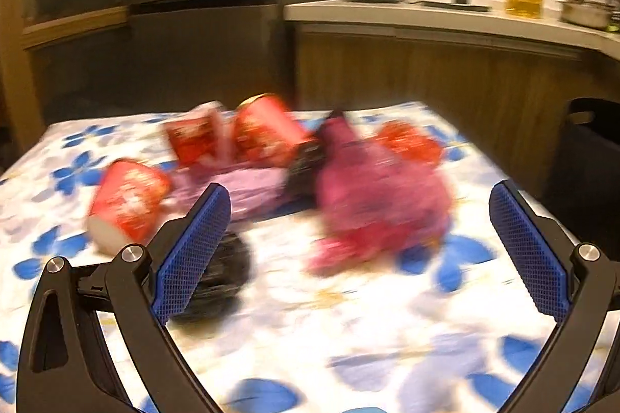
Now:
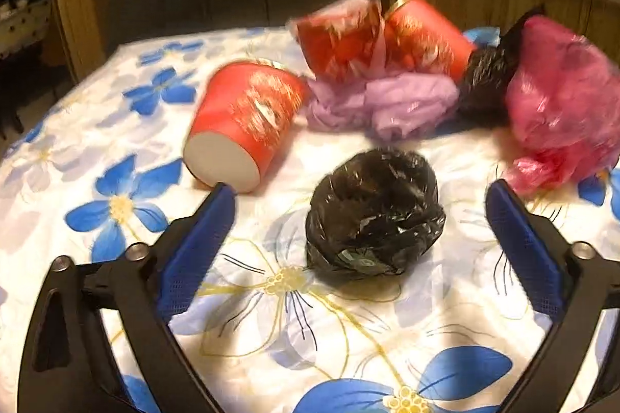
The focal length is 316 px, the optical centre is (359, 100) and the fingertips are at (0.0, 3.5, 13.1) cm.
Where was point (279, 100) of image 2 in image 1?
[146, 192]
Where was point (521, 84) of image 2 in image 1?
[326, 176]
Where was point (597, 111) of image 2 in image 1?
[386, 198]
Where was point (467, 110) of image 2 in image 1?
[307, 193]
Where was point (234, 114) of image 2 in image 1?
[112, 203]
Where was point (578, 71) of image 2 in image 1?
[364, 165]
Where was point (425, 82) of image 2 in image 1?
[254, 176]
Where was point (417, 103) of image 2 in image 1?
[244, 193]
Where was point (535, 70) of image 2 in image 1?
[335, 164]
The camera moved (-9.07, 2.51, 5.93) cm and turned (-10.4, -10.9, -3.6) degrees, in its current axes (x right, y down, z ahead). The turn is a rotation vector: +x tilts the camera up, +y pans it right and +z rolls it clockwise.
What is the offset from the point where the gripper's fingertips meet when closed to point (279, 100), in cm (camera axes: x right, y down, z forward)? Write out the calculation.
Same point in image 1: (146, 192)
Lens distortion: too large to triangulate
Estimated depth ≈ 20.3 cm
Right of the camera = (x - centre x) · depth / focal length = (279 - 359) · 20.3 / 316 = -5.1 cm
Down from the camera = (y - centre y) · depth / focal length = (100 - 100) · 20.3 / 316 = 0.0 cm
From the fingertips = (right, down, depth) - fingertips = (-5.1, 0.0, 20.3) - (0.0, 3.5, 13.1) = (-5.1, -3.5, 7.2) cm
Is that point where the fingertips would close? no
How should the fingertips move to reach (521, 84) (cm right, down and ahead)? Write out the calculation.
Same point in image 1: (326, 176)
Lens distortion: too large to triangulate
Estimated depth ≈ 19.5 cm
Right of the camera ≈ 11.1 cm
Down from the camera ≈ -1.1 cm
From the fingertips = (right, down, depth) - fingertips = (11.1, -1.1, 19.5) - (0.0, 3.5, 13.1) = (11.1, -4.6, 6.4) cm
Is that point where the fingertips would close? no
